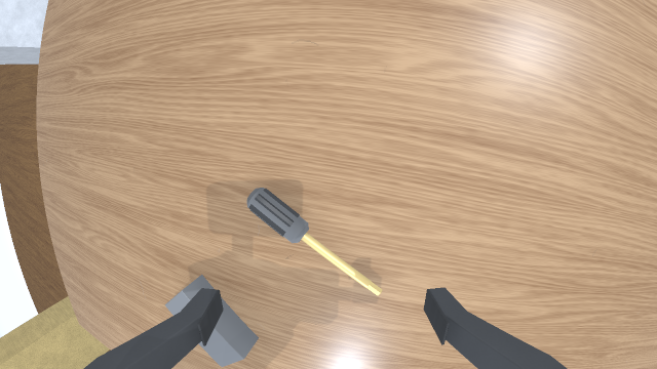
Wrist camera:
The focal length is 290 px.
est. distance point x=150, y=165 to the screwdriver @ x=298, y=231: 5.8 inches
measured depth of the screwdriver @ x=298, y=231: 7.0 inches
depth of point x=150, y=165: 8.6 inches
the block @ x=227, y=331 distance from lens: 8.3 inches
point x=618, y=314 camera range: 5.7 inches
